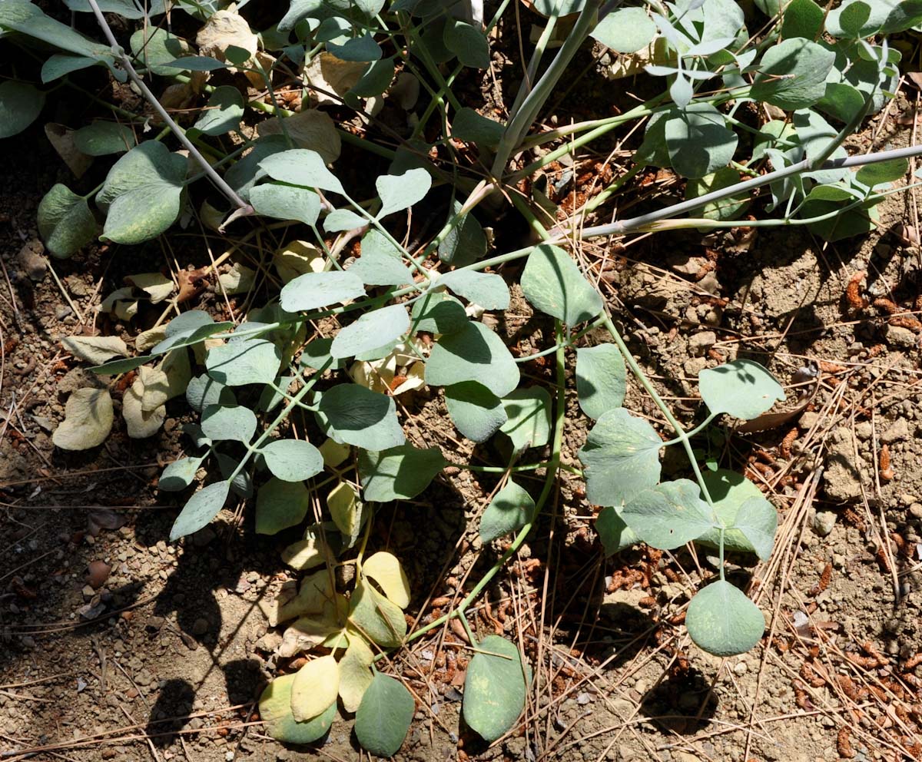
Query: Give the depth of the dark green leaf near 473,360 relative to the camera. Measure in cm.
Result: It's 44.9 cm away.
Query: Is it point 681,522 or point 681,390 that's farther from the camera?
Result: That's point 681,390.
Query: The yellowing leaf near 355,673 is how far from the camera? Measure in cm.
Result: Approximately 49.5 cm.
